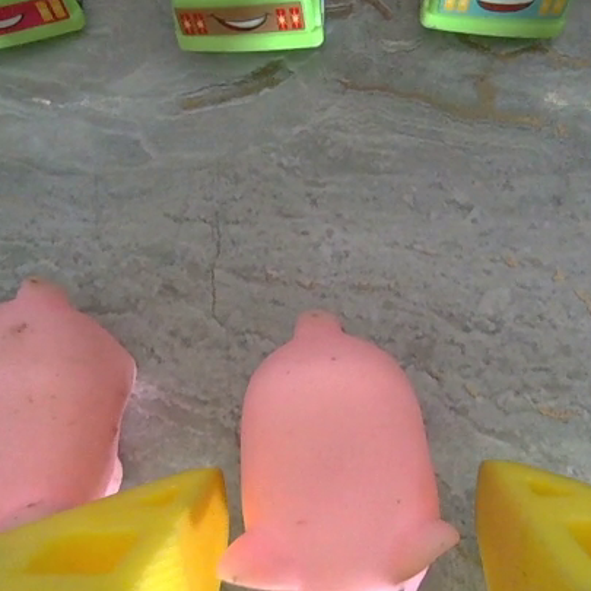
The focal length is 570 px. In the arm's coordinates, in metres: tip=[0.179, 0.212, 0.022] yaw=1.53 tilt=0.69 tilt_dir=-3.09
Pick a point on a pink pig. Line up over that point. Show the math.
Pink pig: pixel (337, 453)
Going straight down, the gripper lands at: (352, 492)
Gap right in the image ≈ 0.000 m
Gap up in the image ≈ 0.008 m
Image right, in the arm's axes = (cos(yaw), sin(yaw)) = (cos(1.53), sin(1.53)) = (0.041, 0.999)
Image up, in the arm's axes = (-sin(yaw), cos(yaw)) = (-0.999, 0.041)
Move = gap right · image right + gap up · image up = 0.000 · (0.041, 0.999) + 0.008 · (-0.999, 0.041) = (-0.008, 0.000) m
New position = tip + move = (0.179, 0.212) + (-0.008, 0.000) = (0.171, 0.212) m
Length of the move = √((-0.008)² + 0.000²) = 0.008 m
Lined up to begin with (within 0.02 m)? 0.008 < 0.02, so yes
